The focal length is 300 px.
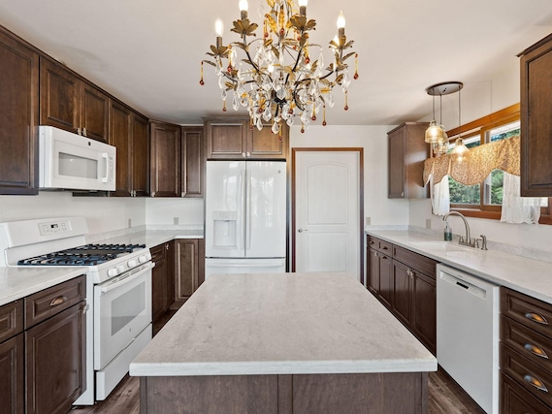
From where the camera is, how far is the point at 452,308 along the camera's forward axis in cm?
210

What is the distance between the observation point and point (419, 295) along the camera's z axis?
8.74 ft

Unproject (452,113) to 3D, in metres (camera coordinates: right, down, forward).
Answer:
(1.86, -0.98, 3.16)

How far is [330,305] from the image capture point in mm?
1312

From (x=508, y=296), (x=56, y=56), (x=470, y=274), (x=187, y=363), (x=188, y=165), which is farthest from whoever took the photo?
(x=188, y=165)

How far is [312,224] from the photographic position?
4.20m

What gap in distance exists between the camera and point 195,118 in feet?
12.9

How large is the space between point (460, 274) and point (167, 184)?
3.24 meters

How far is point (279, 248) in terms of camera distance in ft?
11.4

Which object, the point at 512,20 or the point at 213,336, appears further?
the point at 512,20

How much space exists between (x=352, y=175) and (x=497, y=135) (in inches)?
71.7

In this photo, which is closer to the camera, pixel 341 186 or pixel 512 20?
pixel 512 20

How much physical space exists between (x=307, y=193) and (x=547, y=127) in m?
2.77

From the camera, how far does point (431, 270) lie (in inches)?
96.1

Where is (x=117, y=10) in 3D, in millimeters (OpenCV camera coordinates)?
(-877, -1094, 1718)

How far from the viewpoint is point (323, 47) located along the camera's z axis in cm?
212

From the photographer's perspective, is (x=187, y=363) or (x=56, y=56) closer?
(x=187, y=363)

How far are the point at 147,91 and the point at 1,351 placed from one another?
237 centimetres

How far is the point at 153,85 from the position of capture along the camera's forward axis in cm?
284

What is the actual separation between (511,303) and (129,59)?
9.71 ft

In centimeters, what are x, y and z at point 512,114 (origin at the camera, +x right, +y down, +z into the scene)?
(185, -72, 233)

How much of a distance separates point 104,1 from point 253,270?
8.71ft

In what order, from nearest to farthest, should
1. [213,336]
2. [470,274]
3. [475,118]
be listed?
[213,336], [470,274], [475,118]
